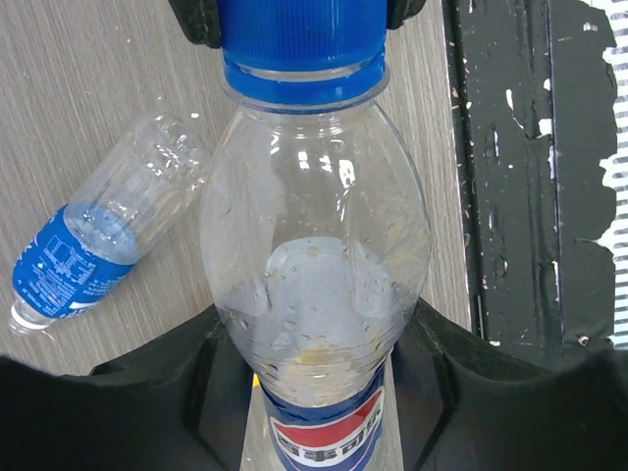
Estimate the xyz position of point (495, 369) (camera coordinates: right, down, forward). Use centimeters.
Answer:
(3.0, 2.2, 6.9)

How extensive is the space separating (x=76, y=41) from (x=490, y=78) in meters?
0.305

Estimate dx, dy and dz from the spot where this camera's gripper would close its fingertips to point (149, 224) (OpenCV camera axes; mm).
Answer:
(-117, -27, 152)

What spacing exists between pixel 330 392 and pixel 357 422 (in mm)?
22

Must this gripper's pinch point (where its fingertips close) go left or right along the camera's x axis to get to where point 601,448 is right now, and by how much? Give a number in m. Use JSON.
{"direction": "right", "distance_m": 0.023}

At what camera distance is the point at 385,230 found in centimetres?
8.8

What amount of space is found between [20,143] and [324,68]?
0.362m

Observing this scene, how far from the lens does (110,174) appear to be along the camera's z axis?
0.935 feet

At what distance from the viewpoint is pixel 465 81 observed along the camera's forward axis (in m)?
0.302

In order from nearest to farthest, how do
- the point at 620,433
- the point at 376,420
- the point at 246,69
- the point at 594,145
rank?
1. the point at 620,433
2. the point at 246,69
3. the point at 376,420
4. the point at 594,145

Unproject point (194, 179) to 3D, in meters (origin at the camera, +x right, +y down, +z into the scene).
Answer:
(-0.082, -0.039, 0.296)

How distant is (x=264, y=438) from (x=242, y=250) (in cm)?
36.0

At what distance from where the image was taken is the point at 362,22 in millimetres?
68

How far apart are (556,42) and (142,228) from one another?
12.48 inches

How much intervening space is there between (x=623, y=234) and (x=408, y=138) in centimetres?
18.2

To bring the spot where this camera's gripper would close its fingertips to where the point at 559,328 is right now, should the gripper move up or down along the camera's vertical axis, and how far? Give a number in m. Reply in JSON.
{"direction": "down", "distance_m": 0.058}

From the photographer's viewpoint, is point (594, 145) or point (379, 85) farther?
point (594, 145)

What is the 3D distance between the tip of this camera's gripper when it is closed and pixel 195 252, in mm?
227

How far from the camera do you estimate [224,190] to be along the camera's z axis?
0.088 m

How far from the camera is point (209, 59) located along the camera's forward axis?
31.3 centimetres

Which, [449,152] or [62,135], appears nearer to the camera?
[449,152]

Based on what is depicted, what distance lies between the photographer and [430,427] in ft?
0.258

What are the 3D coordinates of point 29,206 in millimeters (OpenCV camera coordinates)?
(-234, -24, 355)

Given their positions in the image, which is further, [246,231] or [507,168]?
[507,168]

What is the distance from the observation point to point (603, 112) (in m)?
0.296

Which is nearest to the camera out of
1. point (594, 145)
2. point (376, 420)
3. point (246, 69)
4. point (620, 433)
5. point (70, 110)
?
point (620, 433)

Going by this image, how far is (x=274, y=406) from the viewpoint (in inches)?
4.51
